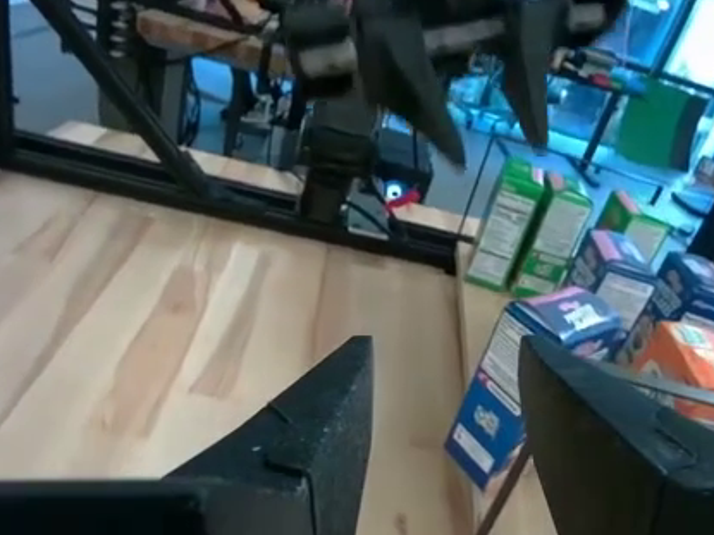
Relative to the camera, the spot at [183, 179] sits at a depth of 65.2cm.
From where the picture was taken, the blue box at [504, 394] is about 32.4cm away.
The counter at [152, 334] has a depth from the camera of 47.0cm.
Measured from the camera, the spot at [147, 382] is 42.5cm away.
In camera coordinates, the spot at [603, 140] has a depth of 404.9cm.
Measured from the camera, the farther of the spot at [535, 47] and the spot at [279, 384] is the spot at [279, 384].
Seen from the camera, the spot at [480, 236] lies at a depth of 55.9cm.
